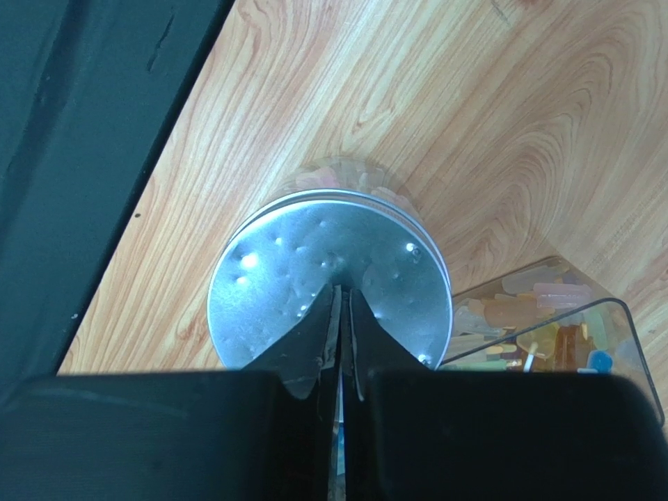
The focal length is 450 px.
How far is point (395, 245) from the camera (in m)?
0.15
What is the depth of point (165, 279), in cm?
26.1
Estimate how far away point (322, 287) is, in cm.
14.5
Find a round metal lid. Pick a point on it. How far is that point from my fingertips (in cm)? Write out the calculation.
Where the fingertips would meet: at (341, 301), depth ≈ 14.9 cm
Round metal lid: at (291, 272), depth ≈ 14.8 cm
Forward = object depth − fingertip depth = 14.8 − 14.9 = -0.1 cm
Right of the fingertips ≈ -1.7 cm
Down from the fingertips ≈ -1.0 cm
Straight-line distance = √(forward² + right² + down²) = √((-0.1)² + (-1.7)² + (-1.0)²) = 2.0 cm
